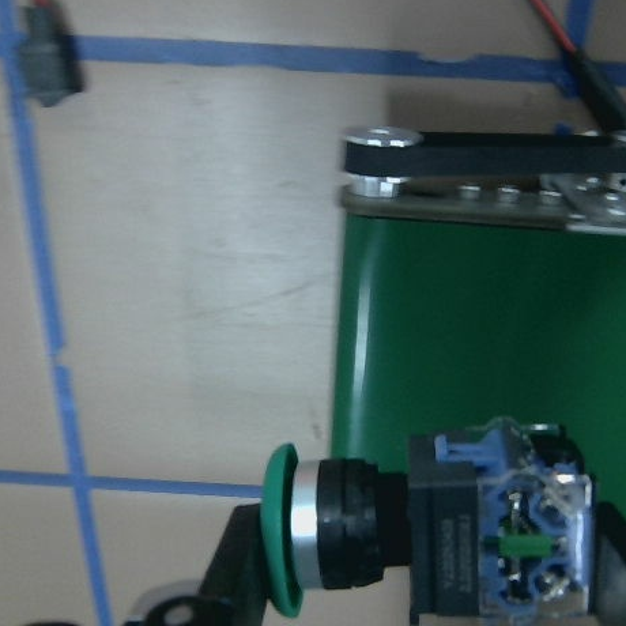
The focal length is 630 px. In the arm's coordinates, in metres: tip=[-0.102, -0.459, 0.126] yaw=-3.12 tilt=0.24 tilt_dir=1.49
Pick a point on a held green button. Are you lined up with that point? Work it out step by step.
Held green button: pixel (436, 536)
Spot straight below the gripper: (420, 528)
Gap right in the image ~ 0.002 m
Gap up in the image ~ 0.019 m
Image right, in the arm's axes = (cos(yaw), sin(yaw)) = (cos(-3.12), sin(-3.12)) = (-1.000, -0.022)
Image up, in the arm's axes = (-sin(yaw), cos(yaw)) = (0.022, -1.000)
Move = gap right * image right + gap up * image up = 0.002 * (-1.000, -0.022) + 0.019 * (0.022, -1.000) = (-0.002, -0.019) m
Target = tip + move = (-0.102, -0.459) + (-0.002, -0.019) = (-0.104, -0.478) m
Length of the move = sqrt((-0.002)**2 + (-0.019)**2) = 0.019 m
Lined up (within 0.02 m)? 0.019 < 0.02, so yes
